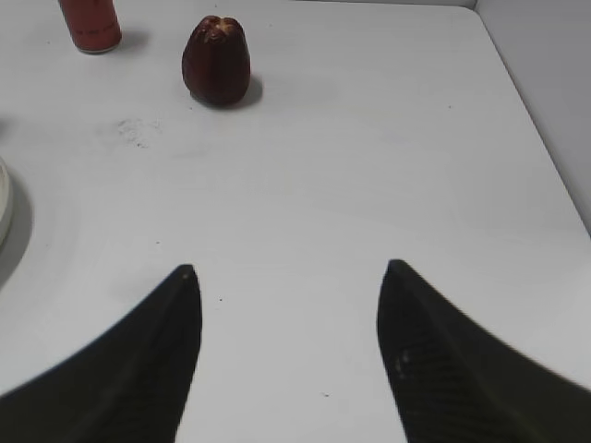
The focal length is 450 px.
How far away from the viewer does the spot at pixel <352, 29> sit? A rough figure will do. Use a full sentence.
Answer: The camera sees the spot at pixel <352, 29> at a depth of 573 mm.
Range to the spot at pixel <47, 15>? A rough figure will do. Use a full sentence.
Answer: The spot at pixel <47, 15> has a depth from the camera of 596 mm.
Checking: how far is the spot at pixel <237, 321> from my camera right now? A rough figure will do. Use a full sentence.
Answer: The depth of the spot at pixel <237, 321> is 332 mm.
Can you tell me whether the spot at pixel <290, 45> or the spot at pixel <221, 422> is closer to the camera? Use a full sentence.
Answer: Out of the spot at pixel <290, 45> and the spot at pixel <221, 422>, closest to the camera is the spot at pixel <221, 422>.
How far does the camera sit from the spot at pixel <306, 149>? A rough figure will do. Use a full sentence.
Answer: The spot at pixel <306, 149> sits 437 mm from the camera.
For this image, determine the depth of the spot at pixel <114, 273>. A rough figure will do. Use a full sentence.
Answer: The depth of the spot at pixel <114, 273> is 358 mm.
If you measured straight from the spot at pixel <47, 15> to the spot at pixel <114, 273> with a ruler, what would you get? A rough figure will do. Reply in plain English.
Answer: Straight-line distance, the spot at pixel <47, 15> to the spot at pixel <114, 273>: 426 mm.
